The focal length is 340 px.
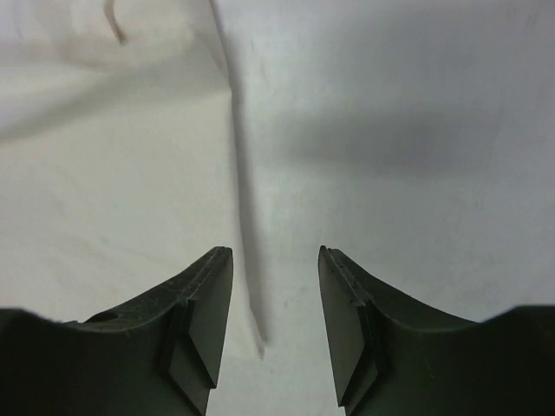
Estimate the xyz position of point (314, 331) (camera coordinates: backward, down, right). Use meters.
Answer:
(-0.252, 0.092, 0.029)

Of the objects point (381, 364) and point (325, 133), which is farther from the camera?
point (325, 133)

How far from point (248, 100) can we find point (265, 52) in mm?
28

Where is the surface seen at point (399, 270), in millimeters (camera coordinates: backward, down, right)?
(-222, 42, 81)

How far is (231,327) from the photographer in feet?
0.86

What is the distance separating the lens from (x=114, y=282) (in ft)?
0.87

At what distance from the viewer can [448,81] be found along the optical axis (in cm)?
17.7

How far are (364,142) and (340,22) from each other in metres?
0.06

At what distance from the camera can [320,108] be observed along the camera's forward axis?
0.19m

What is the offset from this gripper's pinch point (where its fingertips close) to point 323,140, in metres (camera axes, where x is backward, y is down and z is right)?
(-0.049, -0.057, 0.031)

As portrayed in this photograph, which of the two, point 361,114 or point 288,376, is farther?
point 288,376

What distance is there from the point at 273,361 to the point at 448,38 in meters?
0.25

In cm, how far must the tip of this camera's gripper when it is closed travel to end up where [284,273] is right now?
9.2

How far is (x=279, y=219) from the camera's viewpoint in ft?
0.73

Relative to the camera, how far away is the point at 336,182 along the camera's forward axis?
207 mm

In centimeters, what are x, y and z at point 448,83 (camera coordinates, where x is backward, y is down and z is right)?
(-17.7, -6.5, 9.1)

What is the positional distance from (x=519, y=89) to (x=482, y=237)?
8.5 centimetres

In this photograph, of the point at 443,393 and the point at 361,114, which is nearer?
the point at 443,393

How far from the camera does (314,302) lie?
24.2 centimetres

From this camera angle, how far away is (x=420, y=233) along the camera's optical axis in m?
0.21

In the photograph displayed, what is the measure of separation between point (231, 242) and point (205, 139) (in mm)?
71

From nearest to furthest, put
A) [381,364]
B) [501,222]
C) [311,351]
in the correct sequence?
[381,364] → [501,222] → [311,351]

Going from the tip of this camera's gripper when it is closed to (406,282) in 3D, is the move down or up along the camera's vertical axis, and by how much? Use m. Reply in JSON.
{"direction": "down", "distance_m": 0.032}

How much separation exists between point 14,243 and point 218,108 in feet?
0.67

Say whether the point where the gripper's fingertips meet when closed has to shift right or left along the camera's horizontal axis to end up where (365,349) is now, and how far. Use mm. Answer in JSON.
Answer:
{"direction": "right", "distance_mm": 22}

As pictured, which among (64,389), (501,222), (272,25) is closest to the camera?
(64,389)

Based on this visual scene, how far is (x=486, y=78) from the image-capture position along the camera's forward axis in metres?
0.17
